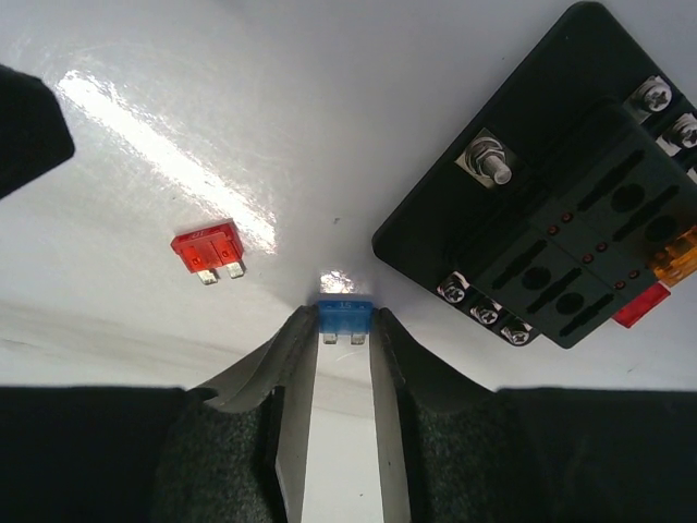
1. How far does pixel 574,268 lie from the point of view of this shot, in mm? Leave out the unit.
121
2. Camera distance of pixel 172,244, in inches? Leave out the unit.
5.2
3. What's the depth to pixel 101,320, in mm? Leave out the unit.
153
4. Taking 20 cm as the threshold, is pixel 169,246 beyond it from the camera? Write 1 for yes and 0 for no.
0
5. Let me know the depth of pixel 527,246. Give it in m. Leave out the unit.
0.115
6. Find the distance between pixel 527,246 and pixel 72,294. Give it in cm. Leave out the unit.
14.9
